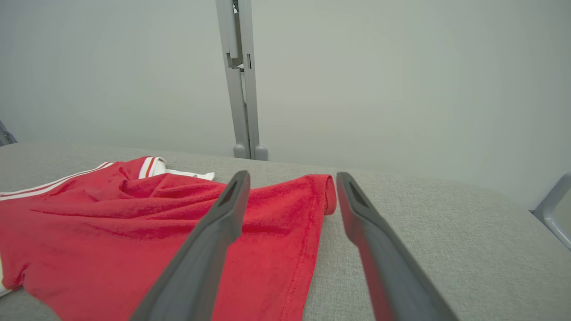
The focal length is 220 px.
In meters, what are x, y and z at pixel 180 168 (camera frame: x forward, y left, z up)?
(0.363, 0.170, -0.014)

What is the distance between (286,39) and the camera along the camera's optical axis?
0.53 metres

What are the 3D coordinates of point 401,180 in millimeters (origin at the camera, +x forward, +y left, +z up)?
(358, -189, -34)

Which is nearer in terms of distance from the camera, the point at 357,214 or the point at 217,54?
the point at 357,214

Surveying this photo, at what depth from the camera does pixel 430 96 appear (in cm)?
54.2

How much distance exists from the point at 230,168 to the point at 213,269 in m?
0.31

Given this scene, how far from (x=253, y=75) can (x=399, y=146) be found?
44.9 cm

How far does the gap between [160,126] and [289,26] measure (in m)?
0.50

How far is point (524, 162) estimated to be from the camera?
0.59 m

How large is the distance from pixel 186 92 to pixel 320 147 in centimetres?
42.2

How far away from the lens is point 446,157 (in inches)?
24.46

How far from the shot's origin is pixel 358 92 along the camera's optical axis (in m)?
0.56

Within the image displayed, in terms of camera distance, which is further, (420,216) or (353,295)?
(420,216)

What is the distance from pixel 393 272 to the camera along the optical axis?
63 millimetres

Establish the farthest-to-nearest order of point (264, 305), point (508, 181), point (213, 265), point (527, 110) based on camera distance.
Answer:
point (508, 181) → point (527, 110) → point (264, 305) → point (213, 265)

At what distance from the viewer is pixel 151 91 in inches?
25.57

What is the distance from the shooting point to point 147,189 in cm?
24.1

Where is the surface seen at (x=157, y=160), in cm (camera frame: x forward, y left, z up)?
(32.5, 18.8, -0.2)

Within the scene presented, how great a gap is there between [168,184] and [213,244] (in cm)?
19.7

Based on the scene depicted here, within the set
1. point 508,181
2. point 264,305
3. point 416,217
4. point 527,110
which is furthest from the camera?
point 508,181

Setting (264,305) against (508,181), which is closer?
(264,305)

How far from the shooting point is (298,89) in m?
0.58

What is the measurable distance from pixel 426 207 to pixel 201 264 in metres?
0.32
